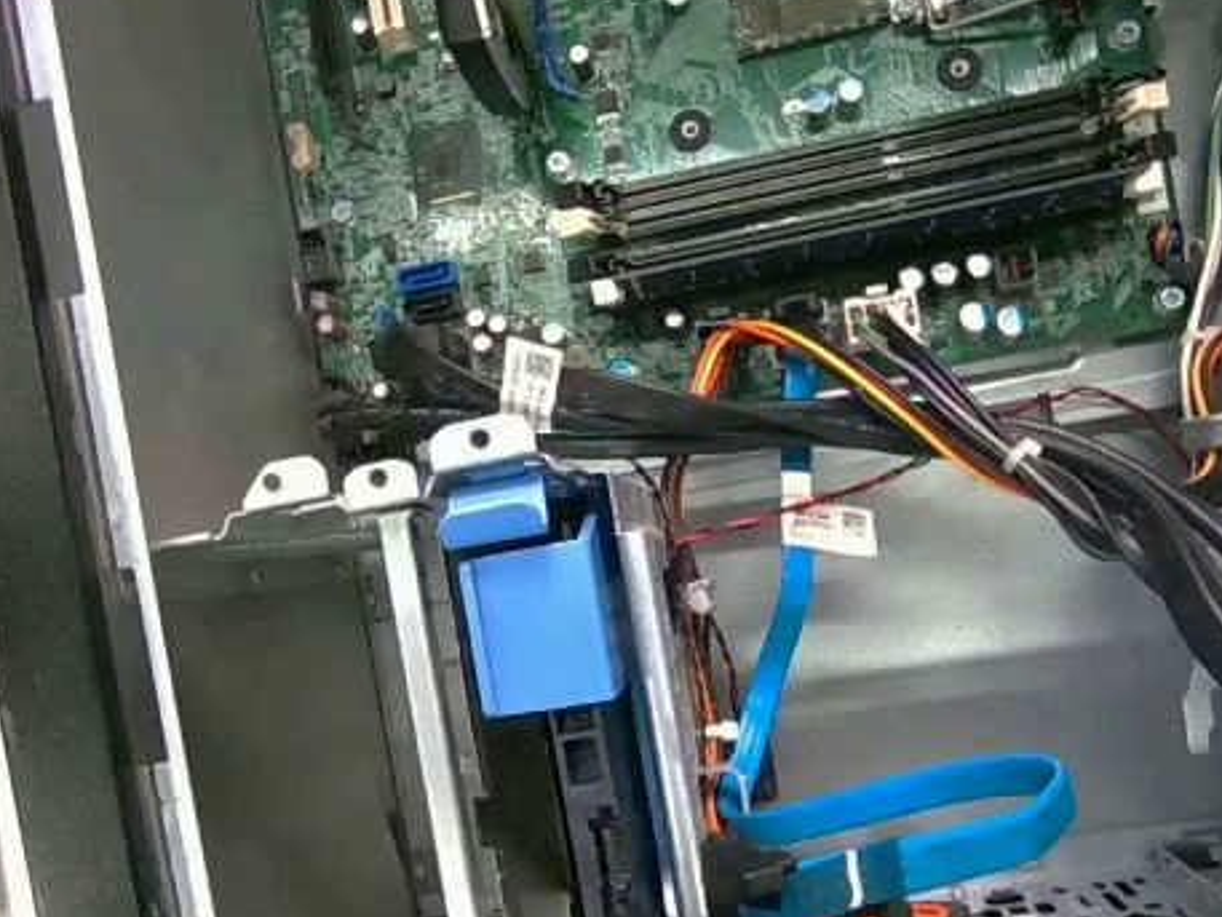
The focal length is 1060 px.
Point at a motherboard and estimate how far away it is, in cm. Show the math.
Location: (597, 140)
Endpoints: (289, 158), (1160, 127)
Size in pixels = √((1160 - 289)² + (158 - 127)²) = 872 px
Real size ≈ 24.5 cm
Distance = focal length · real size / size in pixels = 1060 · 24.5 / 872 = 29.8 cm
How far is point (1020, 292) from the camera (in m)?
0.29
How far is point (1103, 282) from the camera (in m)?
0.29
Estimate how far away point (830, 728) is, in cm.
32.3
